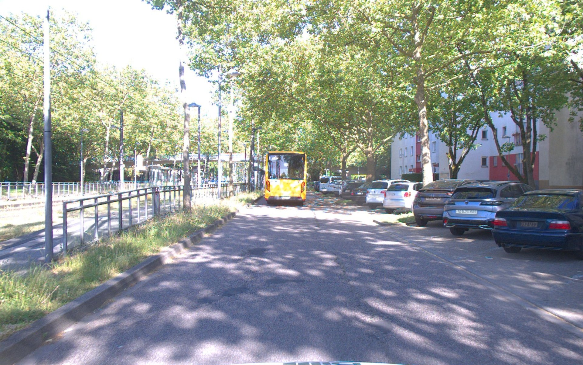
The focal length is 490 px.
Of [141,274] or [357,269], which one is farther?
[357,269]

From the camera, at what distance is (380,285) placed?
7395mm

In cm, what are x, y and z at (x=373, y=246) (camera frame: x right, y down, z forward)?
(184, 151, 1166)

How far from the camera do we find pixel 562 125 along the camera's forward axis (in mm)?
34599

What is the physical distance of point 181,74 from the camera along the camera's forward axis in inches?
649

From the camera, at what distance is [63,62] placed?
2810cm

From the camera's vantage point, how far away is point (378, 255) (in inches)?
402

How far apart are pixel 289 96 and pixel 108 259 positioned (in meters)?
26.4

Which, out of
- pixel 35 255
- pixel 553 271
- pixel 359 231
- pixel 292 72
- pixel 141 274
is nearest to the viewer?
pixel 141 274

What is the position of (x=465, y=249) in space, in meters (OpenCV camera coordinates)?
(3.76, 1.48, 10.84)

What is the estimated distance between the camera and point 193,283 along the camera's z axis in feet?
23.7

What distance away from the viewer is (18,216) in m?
19.8

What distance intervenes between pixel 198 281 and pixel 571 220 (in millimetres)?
6892

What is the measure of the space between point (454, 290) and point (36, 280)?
5.52 metres

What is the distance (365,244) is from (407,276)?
3.96 m

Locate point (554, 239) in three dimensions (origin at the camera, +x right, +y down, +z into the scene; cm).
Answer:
(487, 108, 927)

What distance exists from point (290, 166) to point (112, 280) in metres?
22.9

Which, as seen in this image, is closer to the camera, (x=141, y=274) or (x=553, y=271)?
(x=141, y=274)

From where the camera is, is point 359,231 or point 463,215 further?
point 359,231

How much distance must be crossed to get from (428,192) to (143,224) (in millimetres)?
9089

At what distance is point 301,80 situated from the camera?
33448 millimetres

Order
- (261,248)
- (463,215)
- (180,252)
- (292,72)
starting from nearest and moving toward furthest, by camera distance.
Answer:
(180,252) → (261,248) → (463,215) → (292,72)

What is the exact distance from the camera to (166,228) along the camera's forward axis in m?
12.1
